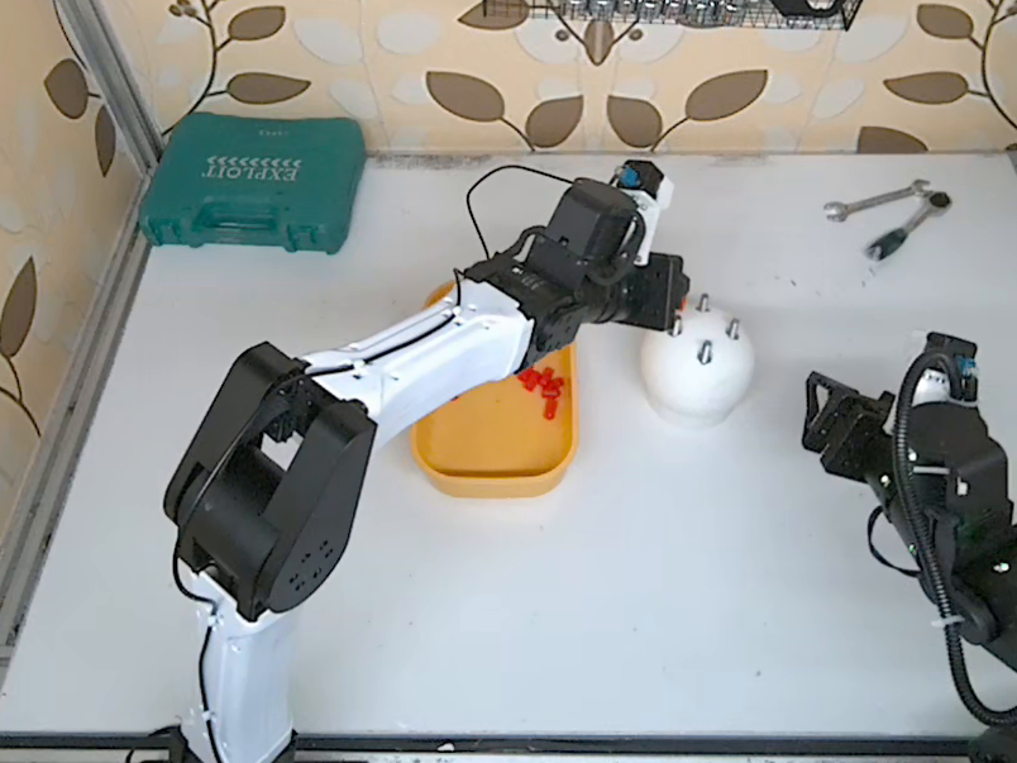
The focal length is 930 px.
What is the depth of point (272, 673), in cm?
61.0
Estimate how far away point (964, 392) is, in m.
0.720
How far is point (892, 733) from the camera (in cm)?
79.3
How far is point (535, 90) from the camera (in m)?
1.190
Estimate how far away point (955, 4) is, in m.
1.095
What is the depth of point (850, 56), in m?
1.145
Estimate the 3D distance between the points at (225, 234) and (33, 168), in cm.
21.6
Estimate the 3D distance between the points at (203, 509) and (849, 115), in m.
0.971
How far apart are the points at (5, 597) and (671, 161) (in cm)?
89.6
